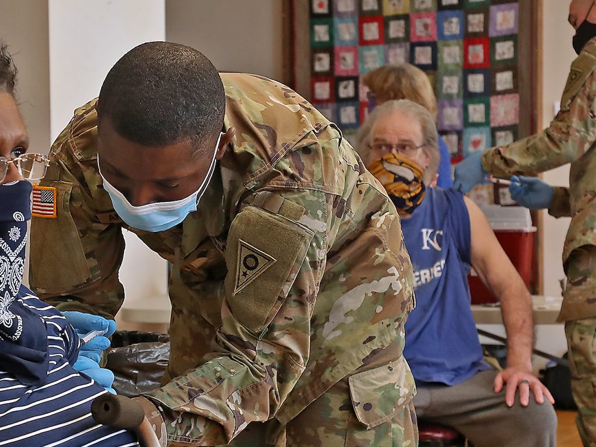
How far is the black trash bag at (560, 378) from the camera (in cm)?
455.5
